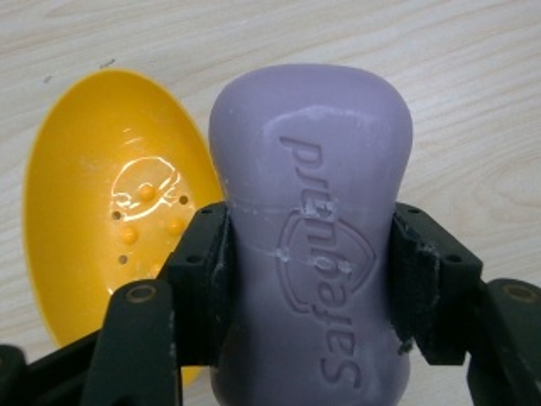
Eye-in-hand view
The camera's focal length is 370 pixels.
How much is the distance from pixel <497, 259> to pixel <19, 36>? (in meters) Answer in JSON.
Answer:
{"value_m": 0.29}
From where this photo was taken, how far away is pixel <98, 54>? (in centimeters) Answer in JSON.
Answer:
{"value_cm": 20}
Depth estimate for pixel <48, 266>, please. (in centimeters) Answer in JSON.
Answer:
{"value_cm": 14}
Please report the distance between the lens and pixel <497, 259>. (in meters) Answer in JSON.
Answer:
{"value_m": 0.20}
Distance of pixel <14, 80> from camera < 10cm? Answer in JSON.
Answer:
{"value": false}
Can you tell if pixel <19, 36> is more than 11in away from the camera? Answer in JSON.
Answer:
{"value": false}
